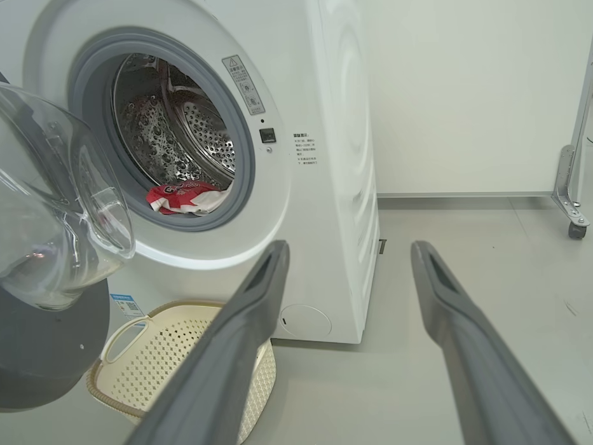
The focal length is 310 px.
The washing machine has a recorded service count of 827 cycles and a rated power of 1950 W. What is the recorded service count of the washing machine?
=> The recorded service count of the washing machine is 827 cycles.
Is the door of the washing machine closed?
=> No, the door of the washing machine is open.
Depth of the white partition panel near (x=471, y=88) from the viewer (m)? Round it.
=> 0.80 m
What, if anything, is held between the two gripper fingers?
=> Nothing
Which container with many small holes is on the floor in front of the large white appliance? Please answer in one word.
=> Basket
